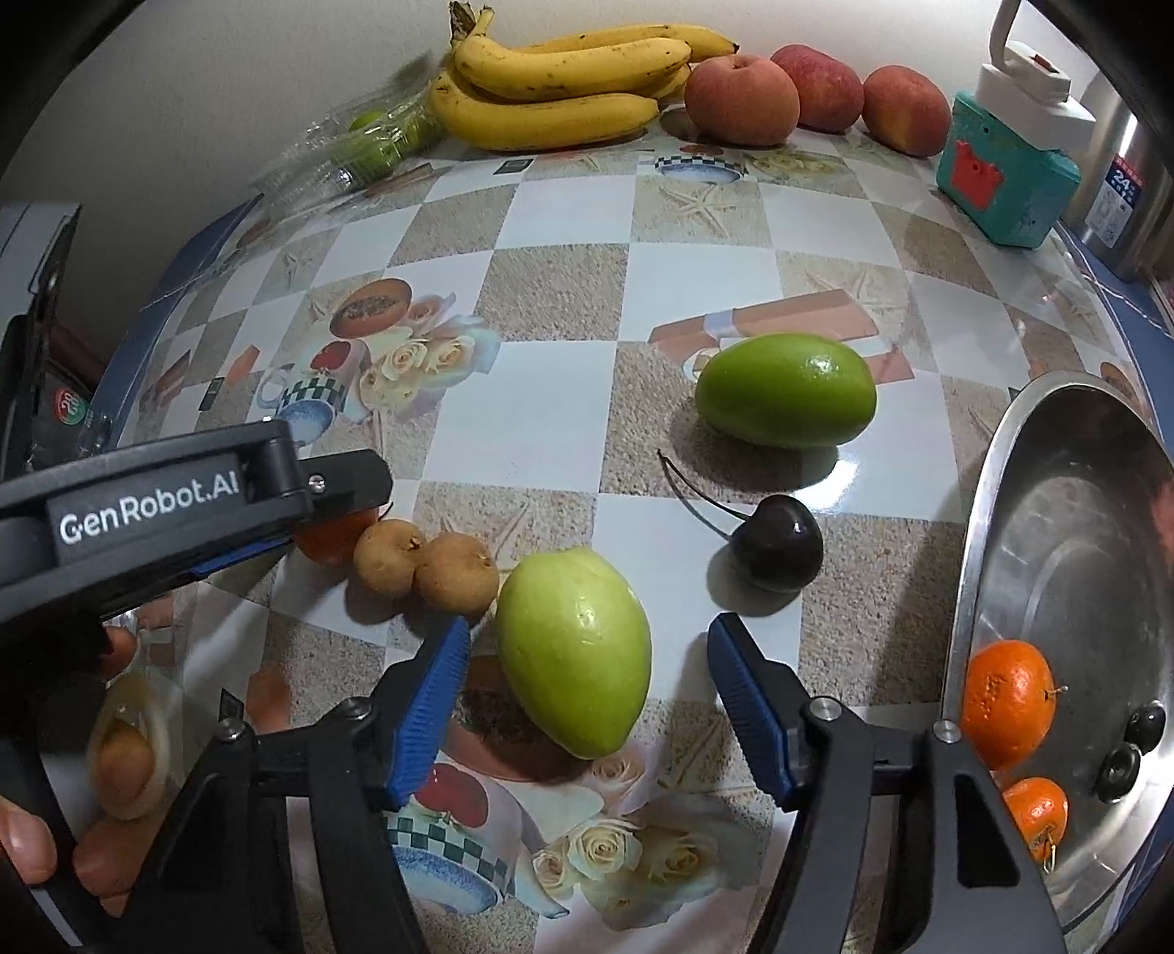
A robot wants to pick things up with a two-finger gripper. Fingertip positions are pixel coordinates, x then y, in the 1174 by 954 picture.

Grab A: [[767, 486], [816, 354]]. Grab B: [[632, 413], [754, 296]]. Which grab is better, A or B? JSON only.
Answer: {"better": "A", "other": "slips"}

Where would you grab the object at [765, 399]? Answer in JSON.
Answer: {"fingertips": [[643, 418], [896, 413]]}

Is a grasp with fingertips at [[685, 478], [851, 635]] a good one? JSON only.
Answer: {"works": true}

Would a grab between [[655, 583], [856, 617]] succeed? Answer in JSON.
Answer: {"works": false, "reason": "slips"}

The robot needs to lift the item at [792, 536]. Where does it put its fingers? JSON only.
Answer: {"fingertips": [[720, 490], [827, 613]]}

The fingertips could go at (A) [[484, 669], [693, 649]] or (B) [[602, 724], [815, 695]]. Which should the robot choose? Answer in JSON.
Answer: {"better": "A", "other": "finger_hits_object"}

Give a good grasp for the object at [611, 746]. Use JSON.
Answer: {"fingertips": [[486, 670], [690, 636]]}

